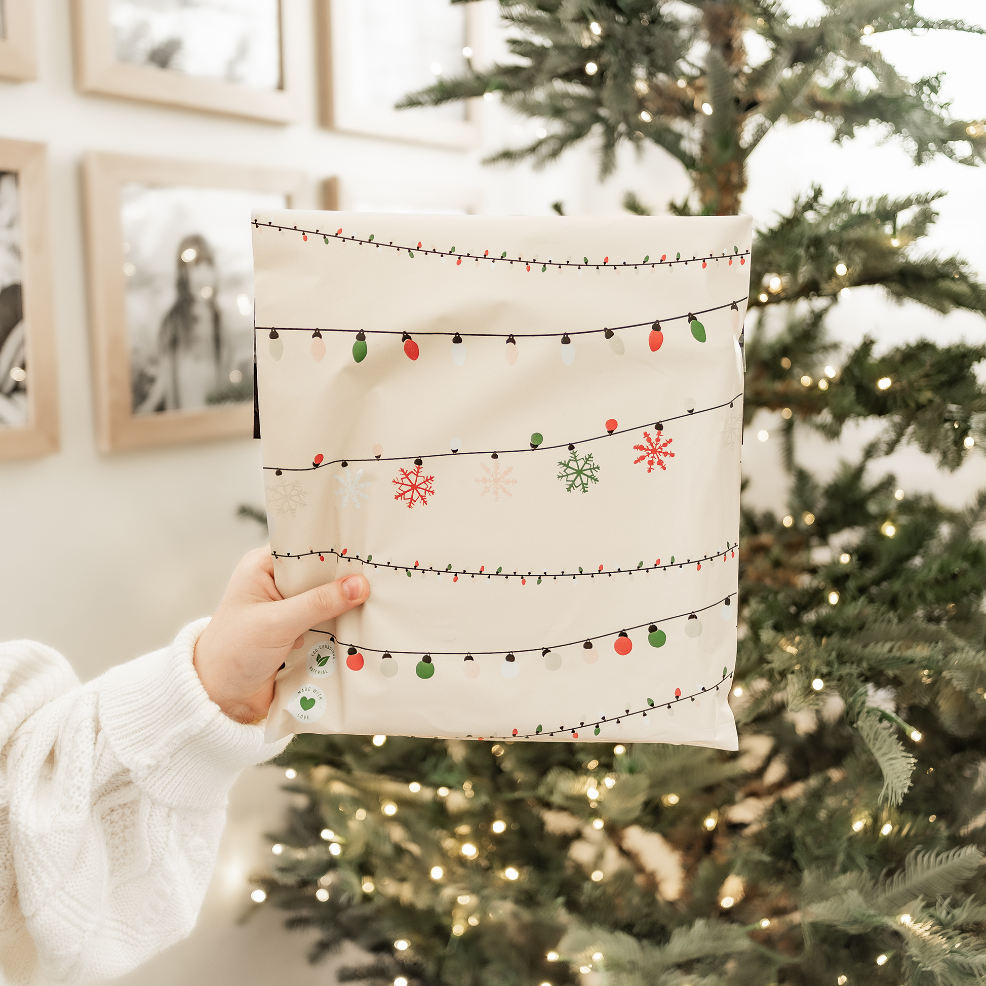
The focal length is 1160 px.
In the real scene, the ribbed cuff at <176, 727> and point <738, 790> are separated by 45.7cm, point to point.
Relative to the camera, the cream mailer bag at <505, 468> sits at a depth of 59.8cm.
From where the picture was taken, the ribbed cuff is about 63.8cm away.
Between point <656, 582> and point <87, 150>, the object deeper in the scene is point <87, 150>.
The direct distance between point <652, 106> and the cream mailer bag at <505, 468> works out to 40.6cm.
In the real scene, point <656, 582> and point <87, 150> are separated by 62.6cm, point to point.
From the look of it, point <738, 790> is 89.5cm from the camera.
